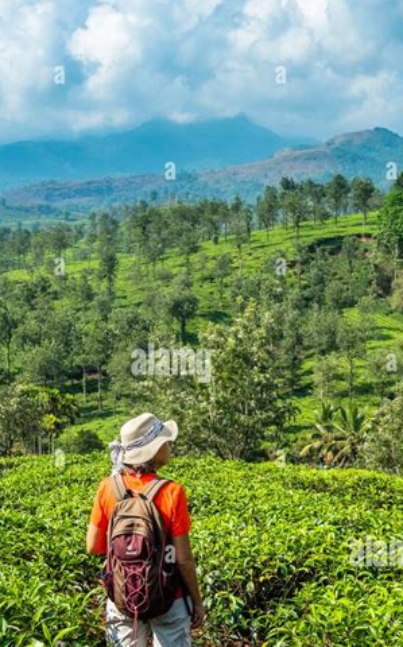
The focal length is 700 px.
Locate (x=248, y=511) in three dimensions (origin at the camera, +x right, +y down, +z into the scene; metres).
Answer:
(0.67, 2.65, 9.67)

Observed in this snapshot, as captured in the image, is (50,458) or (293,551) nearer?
(293,551)

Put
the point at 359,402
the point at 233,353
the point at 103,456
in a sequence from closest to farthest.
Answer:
1. the point at 103,456
2. the point at 233,353
3. the point at 359,402

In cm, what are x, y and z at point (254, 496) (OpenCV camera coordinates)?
(89, 292, 1161)

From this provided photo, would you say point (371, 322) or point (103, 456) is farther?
point (371, 322)

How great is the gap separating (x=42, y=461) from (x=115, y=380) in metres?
55.2

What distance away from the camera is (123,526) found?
15.1 ft

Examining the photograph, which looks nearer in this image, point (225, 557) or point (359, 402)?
point (225, 557)

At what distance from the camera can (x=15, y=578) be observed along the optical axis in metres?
5.67

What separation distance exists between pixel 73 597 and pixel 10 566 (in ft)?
3.56

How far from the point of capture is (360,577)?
21.5 feet

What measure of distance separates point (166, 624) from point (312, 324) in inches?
2986

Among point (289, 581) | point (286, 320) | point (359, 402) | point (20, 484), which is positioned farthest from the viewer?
point (286, 320)

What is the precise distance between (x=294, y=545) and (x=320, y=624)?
6.66 feet

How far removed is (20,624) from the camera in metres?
4.90

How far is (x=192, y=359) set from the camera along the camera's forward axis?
33455mm

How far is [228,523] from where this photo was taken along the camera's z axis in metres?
8.33

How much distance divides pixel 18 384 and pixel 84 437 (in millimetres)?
7438

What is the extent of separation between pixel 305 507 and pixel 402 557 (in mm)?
2951

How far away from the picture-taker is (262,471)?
54.7 feet

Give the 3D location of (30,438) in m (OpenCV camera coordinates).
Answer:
(-14.44, 9.70, 57.79)

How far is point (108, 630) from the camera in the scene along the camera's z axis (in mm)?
4849

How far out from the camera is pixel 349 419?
49835mm
